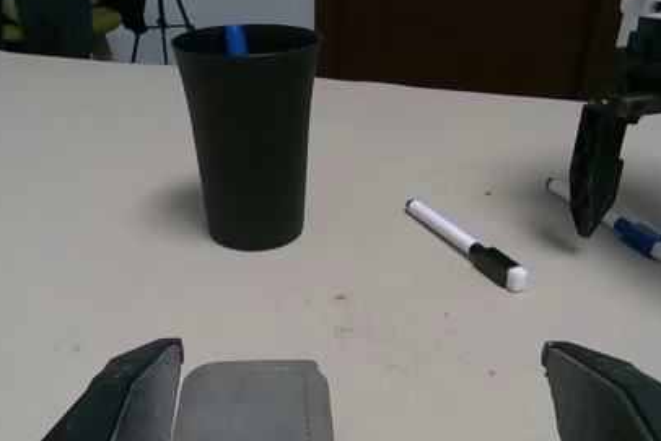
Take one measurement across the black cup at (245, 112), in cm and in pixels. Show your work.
Actual span ≈ 13.4 cm
Endpoints: (245, 25), (245, 251)
Span in pixels = 251 - 25 = 226 px
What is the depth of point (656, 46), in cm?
31.6
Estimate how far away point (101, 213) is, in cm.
42.7
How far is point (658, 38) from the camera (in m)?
0.313
